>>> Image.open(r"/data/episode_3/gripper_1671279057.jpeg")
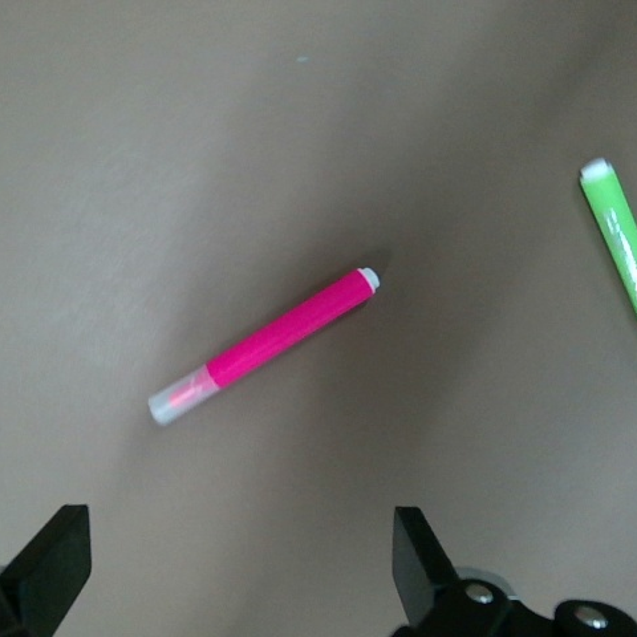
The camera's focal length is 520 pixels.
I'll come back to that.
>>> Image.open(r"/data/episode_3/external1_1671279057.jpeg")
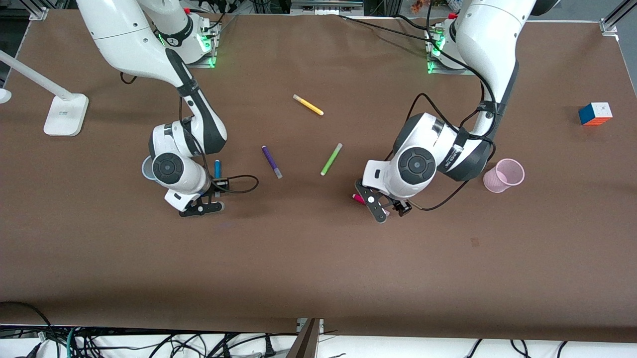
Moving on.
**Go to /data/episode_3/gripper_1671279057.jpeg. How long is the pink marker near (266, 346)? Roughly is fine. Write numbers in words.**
Thirteen centimetres

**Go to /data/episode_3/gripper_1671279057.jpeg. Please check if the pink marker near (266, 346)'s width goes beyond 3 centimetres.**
No

